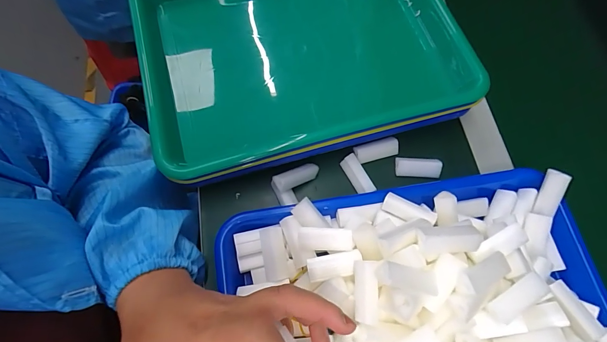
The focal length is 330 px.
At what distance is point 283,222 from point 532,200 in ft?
0.788

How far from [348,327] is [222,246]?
0.478 feet

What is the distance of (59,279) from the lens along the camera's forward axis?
20.3 cm

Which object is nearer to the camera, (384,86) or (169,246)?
(169,246)

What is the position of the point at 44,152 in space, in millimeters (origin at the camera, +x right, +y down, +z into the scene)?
(-211, -15, 269)

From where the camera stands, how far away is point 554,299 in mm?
265

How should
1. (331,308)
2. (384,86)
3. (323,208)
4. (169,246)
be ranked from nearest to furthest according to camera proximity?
(331,308)
(169,246)
(323,208)
(384,86)

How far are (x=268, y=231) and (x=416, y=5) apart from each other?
1.048 ft

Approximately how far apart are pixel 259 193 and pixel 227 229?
0.059 m

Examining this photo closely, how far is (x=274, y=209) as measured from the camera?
1.013 feet

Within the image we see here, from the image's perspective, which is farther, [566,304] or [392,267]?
[566,304]

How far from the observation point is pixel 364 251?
0.920 feet

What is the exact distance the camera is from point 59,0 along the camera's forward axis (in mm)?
875

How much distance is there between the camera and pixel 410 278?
0.240 m

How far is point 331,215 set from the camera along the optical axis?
31.5cm

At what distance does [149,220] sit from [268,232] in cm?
10.2

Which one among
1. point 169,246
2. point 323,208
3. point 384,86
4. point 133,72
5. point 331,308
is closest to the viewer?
point 331,308

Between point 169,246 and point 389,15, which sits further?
point 389,15

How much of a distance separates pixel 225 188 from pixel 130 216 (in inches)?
4.01

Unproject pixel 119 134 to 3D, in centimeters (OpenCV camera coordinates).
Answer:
(-19.4, -3.9, 34.9)

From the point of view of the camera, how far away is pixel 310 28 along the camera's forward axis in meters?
0.463

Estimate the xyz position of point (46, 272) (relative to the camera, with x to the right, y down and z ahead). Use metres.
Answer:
(-0.154, 0.061, 0.198)

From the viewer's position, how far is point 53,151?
0.846 ft
